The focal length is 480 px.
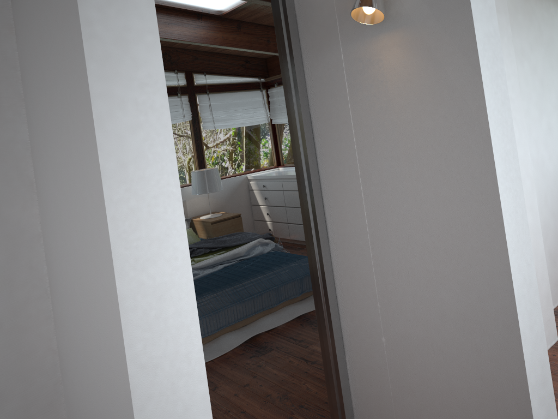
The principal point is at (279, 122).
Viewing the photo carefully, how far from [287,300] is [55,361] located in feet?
9.11

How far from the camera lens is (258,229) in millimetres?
6588

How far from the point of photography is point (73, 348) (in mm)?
1166

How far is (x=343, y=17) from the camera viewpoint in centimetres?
185

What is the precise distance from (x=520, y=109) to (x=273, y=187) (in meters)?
3.86

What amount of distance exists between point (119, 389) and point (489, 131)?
1.19m

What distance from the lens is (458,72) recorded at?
1502 millimetres

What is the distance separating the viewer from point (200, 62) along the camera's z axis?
259 inches

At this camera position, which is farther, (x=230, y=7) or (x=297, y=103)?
(x=230, y=7)

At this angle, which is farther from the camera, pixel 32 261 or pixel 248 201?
pixel 248 201

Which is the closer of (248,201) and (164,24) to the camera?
(164,24)

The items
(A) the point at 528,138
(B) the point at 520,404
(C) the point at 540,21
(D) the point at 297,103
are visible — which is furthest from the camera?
(C) the point at 540,21

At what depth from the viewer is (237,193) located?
257 inches

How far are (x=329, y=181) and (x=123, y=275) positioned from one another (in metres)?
1.21

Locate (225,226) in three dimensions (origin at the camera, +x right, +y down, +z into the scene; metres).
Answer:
(-0.63, 1.22, 5.64)

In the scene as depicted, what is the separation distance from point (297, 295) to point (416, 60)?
9.30 feet

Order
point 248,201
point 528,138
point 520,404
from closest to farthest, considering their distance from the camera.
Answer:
point 520,404
point 528,138
point 248,201

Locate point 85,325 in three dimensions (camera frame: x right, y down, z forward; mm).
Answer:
(-435, 454, 1069)

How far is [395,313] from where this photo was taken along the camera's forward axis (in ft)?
5.89

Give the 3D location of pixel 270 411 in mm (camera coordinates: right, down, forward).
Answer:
(-47, 1508, 2488)

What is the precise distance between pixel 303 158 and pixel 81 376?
45.6 inches

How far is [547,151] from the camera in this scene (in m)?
3.38

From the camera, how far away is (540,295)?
270 centimetres
